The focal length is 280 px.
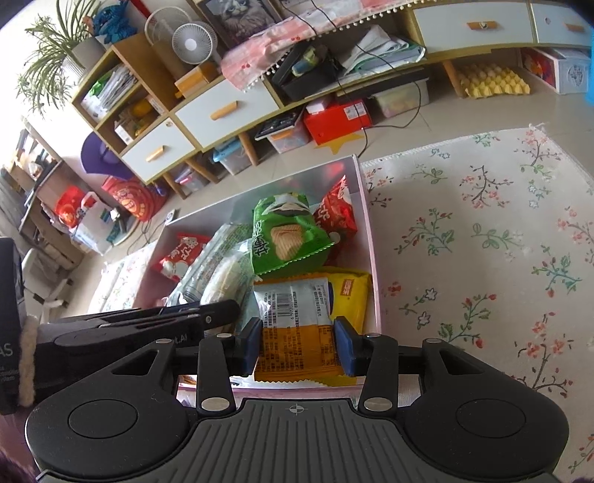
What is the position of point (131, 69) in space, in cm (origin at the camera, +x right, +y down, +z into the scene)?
(-60.9, -68.6, 70.6)

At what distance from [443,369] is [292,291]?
9.4cm

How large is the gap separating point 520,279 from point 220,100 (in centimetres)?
99.9

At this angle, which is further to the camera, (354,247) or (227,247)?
(227,247)

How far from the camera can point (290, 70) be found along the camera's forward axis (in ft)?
2.414

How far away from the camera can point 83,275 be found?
165.7 cm

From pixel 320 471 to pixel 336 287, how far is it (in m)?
0.155

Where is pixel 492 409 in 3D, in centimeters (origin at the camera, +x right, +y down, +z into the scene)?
(4.6, 3.6, 4.6)

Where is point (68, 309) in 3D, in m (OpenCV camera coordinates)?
(-1.679, 0.391, 1.487)

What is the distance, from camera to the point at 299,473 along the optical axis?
0.123 ft

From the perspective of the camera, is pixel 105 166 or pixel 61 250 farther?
pixel 61 250

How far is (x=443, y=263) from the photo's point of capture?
18.5 cm

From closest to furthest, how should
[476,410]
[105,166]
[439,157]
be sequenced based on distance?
1. [476,410]
2. [439,157]
3. [105,166]

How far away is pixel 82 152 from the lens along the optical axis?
995 mm

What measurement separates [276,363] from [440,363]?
0.078 meters

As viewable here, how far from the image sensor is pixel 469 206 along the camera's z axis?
199 millimetres

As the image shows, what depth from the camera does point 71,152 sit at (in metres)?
1.267

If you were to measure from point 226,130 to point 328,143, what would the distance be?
0.391 meters

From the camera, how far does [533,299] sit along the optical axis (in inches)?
5.30

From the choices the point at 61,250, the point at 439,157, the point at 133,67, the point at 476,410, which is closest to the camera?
the point at 476,410

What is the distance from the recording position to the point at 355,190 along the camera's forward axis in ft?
0.858

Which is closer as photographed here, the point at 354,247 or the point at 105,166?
the point at 354,247

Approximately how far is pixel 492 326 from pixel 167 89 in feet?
3.928
